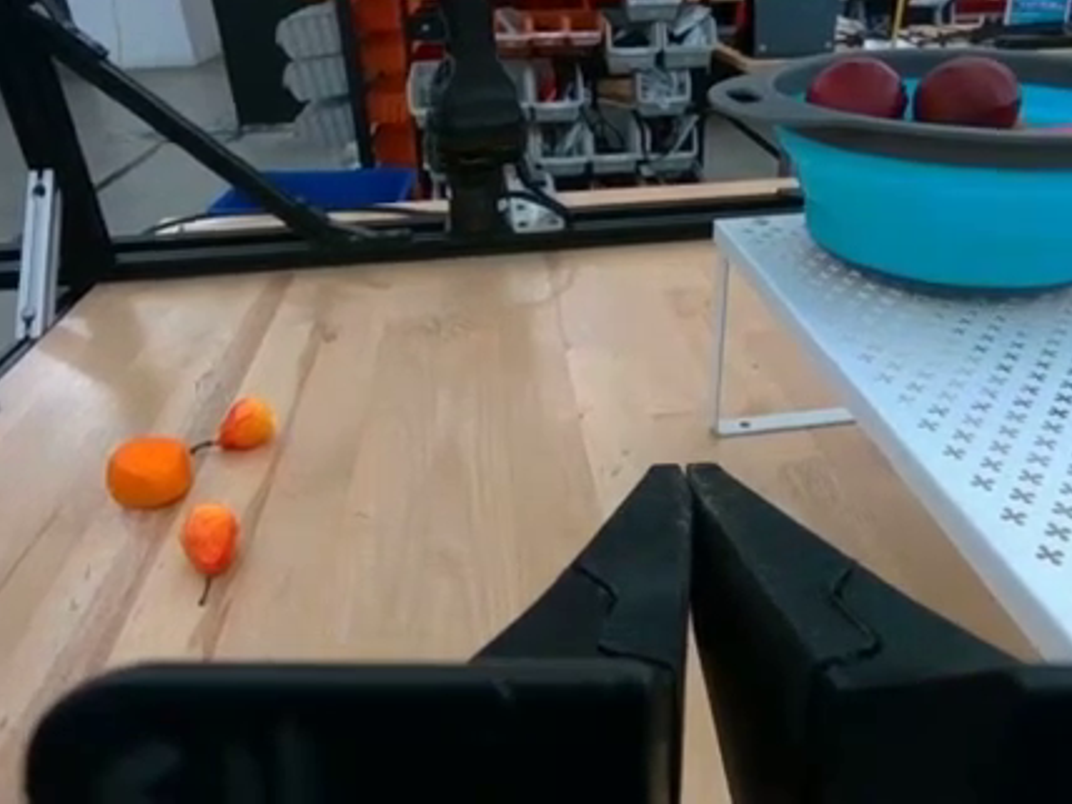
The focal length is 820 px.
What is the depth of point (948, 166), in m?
0.31
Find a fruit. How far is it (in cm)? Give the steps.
Location: (965, 93)
Opposite edges: (918, 87), (1018, 94)
Size in the image = √((1018 − 918)² + (94 − 87)²) = 100 px
Actual size ≈ 4.3 cm
Distance from the camera = focal length × actual size / size in the image = 820 × 4.3 / 100 = 35.3 cm
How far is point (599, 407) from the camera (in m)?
0.55
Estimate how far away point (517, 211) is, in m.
0.82
